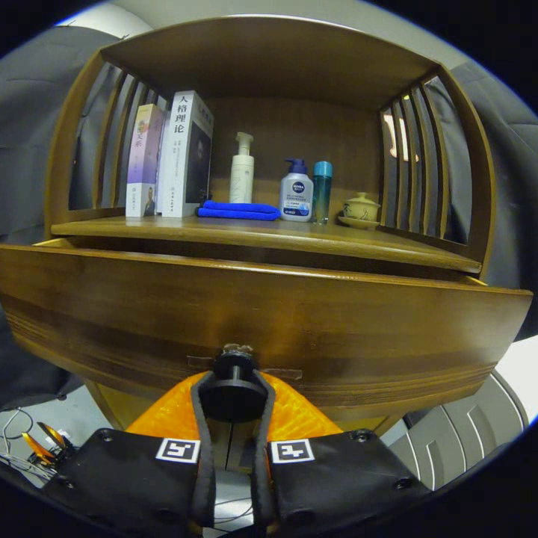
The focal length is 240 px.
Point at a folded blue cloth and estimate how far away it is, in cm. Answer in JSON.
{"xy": [239, 211], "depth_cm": 37.2}
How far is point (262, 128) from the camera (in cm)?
46.5
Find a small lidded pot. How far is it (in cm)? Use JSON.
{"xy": [360, 209], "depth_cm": 40.2}
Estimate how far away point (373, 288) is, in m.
0.12
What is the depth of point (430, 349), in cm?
12.4
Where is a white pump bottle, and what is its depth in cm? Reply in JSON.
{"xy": [242, 170], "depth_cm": 40.3}
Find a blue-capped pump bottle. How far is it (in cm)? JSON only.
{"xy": [297, 191], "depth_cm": 39.6}
